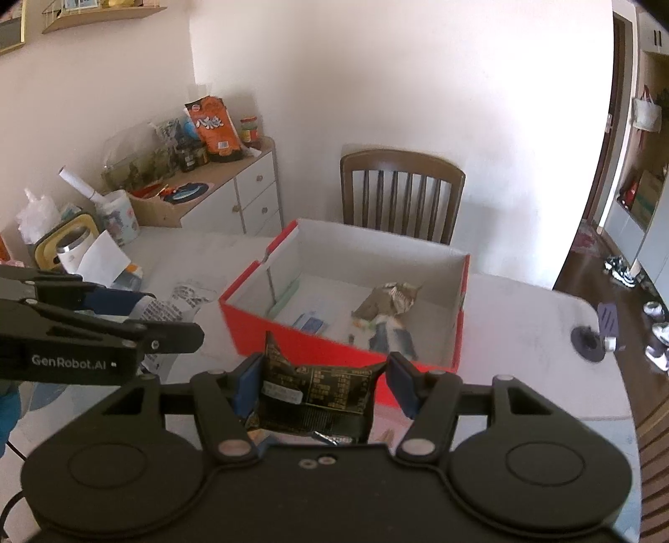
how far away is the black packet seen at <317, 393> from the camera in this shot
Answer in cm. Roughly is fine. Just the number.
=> 12
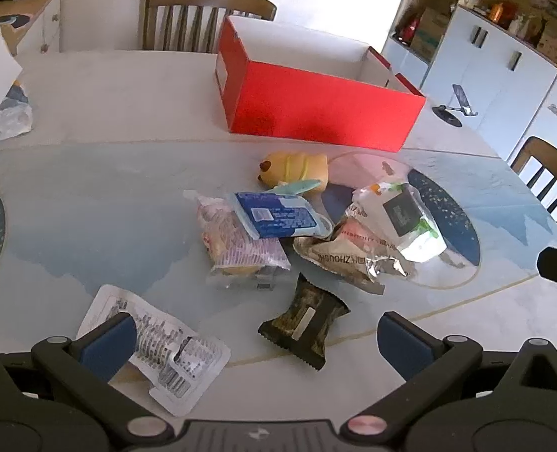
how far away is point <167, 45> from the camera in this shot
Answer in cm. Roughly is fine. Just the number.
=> 119
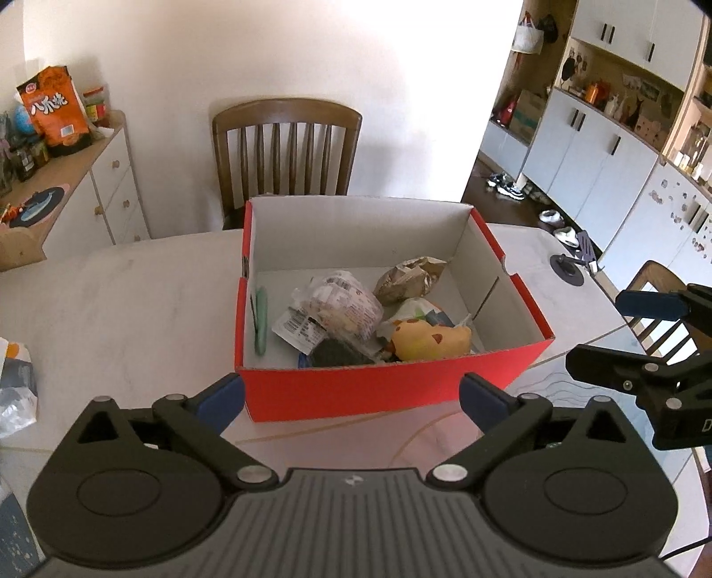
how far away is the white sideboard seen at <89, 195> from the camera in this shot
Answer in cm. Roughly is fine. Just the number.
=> 57
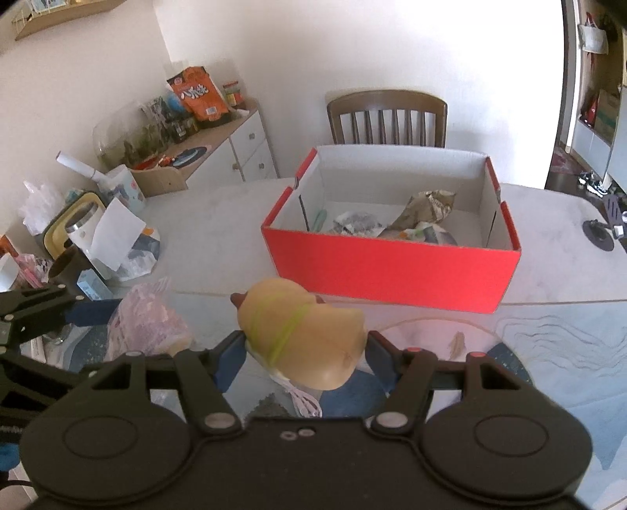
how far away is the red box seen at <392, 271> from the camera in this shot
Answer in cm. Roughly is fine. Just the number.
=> 30
